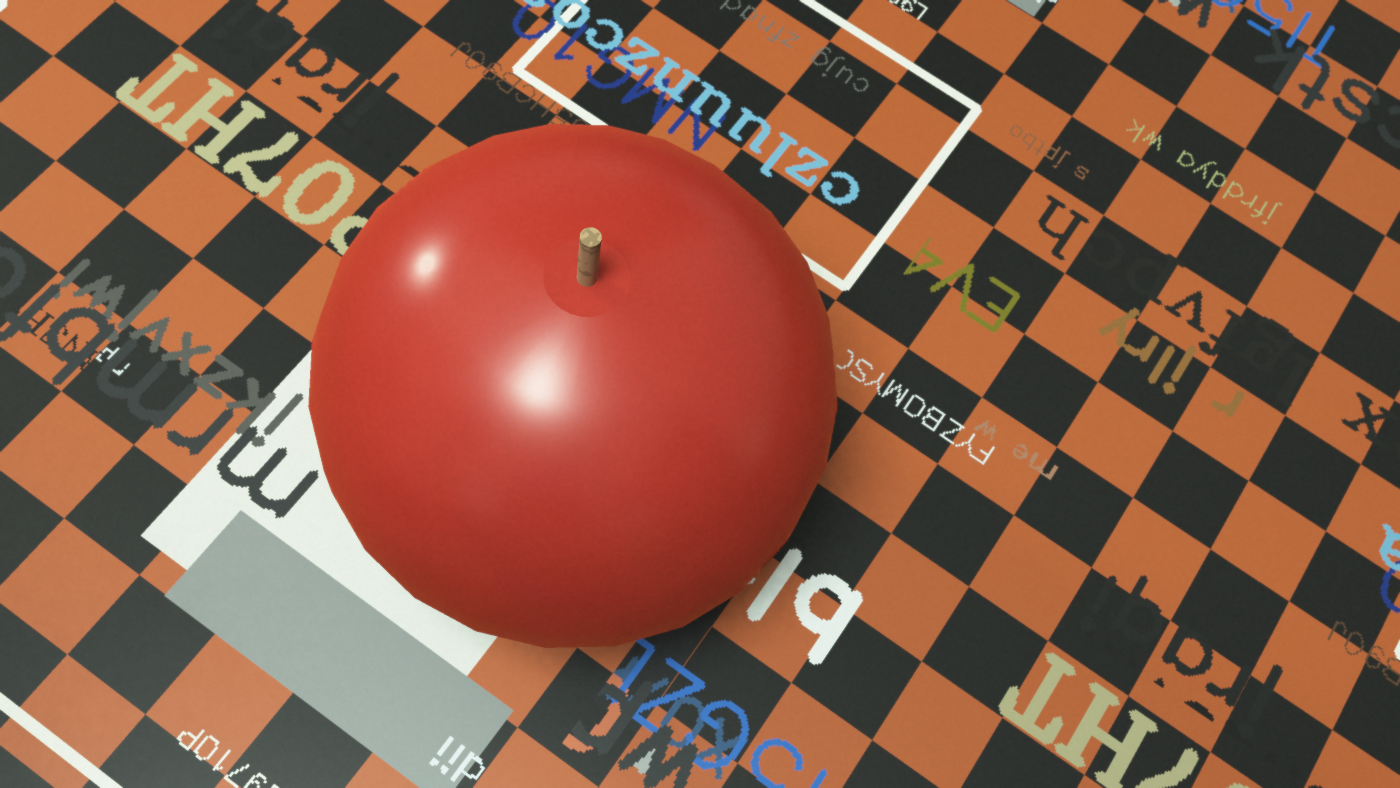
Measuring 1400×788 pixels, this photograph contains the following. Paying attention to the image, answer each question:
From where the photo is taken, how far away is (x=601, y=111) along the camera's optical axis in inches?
10.41

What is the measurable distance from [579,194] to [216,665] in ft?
0.313

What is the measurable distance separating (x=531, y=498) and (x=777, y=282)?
0.043m

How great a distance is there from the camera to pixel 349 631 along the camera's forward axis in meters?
0.224

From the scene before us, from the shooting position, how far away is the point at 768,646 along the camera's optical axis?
0.230m

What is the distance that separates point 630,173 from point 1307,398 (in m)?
0.140

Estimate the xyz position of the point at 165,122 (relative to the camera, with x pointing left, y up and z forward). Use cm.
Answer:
(9.3, 4.7, 25.4)

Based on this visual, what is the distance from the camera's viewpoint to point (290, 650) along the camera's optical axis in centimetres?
22.1

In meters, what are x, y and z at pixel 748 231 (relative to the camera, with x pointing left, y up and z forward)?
(-0.006, 0.021, 0.188)

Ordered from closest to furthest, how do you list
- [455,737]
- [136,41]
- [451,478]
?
1. [451,478]
2. [455,737]
3. [136,41]

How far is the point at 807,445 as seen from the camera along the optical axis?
19.0 centimetres

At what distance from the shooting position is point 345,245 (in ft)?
0.815

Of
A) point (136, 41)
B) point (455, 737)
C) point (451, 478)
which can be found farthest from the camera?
point (136, 41)

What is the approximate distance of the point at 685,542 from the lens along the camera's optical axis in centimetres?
18.0

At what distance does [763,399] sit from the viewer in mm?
181

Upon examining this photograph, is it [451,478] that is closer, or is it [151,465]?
[451,478]

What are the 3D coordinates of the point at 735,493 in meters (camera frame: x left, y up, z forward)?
(-0.004, -0.012, 0.181)

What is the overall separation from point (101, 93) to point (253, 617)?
0.325 feet

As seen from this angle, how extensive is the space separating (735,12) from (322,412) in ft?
0.420

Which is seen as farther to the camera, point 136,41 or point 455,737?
point 136,41

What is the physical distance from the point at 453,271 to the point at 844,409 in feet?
0.298

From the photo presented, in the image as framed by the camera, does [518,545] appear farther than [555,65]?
No

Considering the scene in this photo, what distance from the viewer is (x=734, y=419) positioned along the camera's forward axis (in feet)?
0.584
